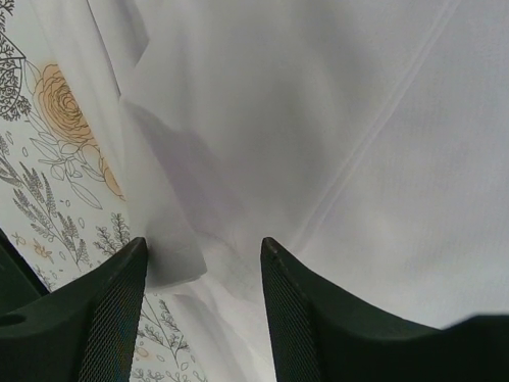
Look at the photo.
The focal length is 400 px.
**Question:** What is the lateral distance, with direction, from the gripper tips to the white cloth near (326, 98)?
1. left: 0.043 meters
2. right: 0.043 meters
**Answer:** 2

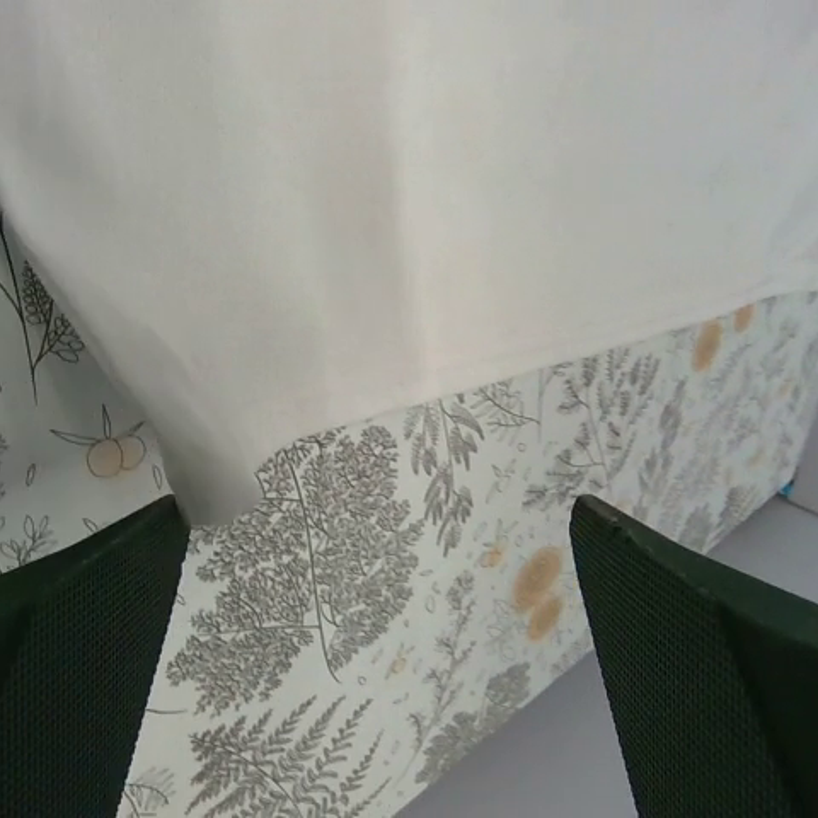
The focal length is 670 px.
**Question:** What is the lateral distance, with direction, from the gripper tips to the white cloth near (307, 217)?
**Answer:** left: 0.019 meters

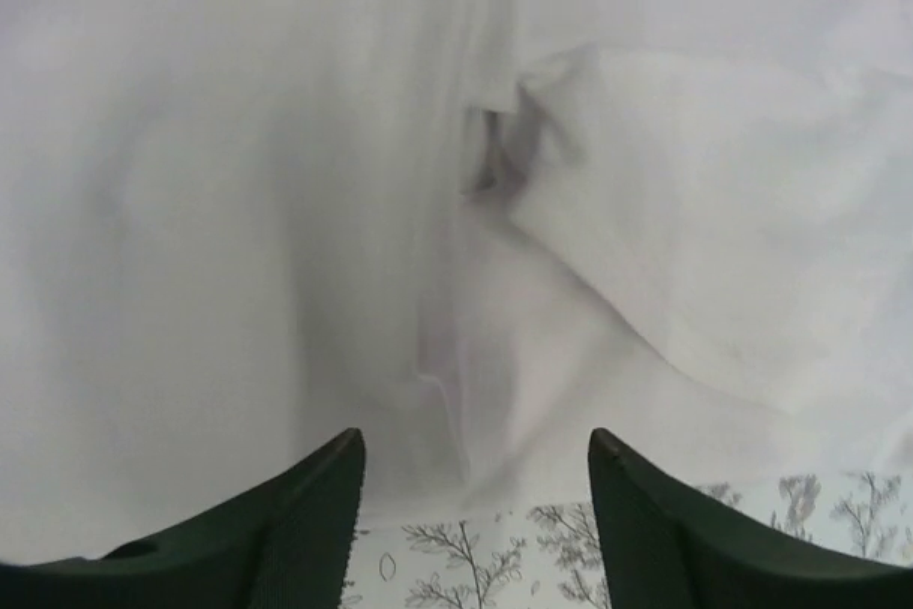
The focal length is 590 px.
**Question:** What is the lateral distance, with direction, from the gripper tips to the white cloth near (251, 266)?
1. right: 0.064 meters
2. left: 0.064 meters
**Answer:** 2

